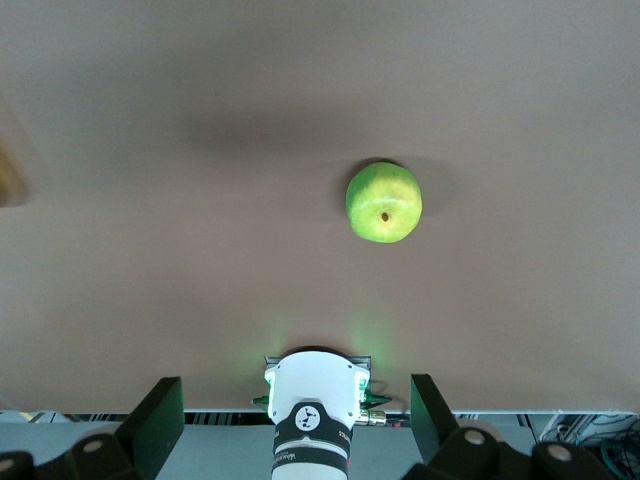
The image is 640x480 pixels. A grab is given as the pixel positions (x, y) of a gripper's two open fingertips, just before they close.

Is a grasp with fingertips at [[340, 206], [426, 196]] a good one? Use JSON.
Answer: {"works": true}

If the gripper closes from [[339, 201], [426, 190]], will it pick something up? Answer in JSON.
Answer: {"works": true}

